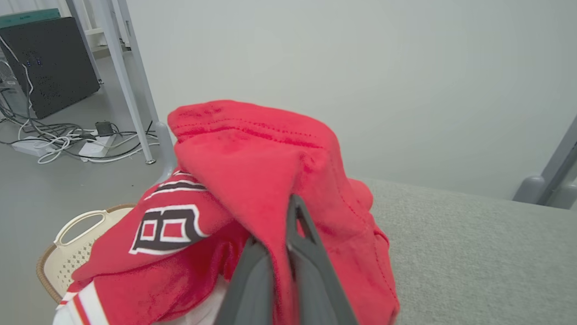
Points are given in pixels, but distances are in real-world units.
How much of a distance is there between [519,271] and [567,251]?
7.1 cm

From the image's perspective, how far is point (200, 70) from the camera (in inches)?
27.90

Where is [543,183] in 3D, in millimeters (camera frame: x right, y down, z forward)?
(560, 44, 565)

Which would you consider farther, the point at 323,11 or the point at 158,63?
the point at 158,63

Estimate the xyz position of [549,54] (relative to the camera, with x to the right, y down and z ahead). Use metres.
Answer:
(0.458, -0.192, 0.462)

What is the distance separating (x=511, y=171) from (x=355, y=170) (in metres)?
0.340

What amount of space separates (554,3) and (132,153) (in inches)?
58.52

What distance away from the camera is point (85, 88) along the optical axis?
1655 millimetres

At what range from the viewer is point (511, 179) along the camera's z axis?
0.583 m

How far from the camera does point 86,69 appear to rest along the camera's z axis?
1.652 meters

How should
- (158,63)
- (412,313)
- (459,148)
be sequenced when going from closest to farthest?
1. (412,313)
2. (459,148)
3. (158,63)

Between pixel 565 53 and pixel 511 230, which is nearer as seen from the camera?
pixel 511 230

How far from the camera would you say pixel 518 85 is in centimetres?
50.0

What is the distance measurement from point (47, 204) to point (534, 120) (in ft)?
4.993

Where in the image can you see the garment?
(246, 160)

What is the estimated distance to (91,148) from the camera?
4.547 feet

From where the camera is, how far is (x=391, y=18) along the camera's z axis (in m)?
0.521

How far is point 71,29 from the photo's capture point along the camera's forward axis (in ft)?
5.104
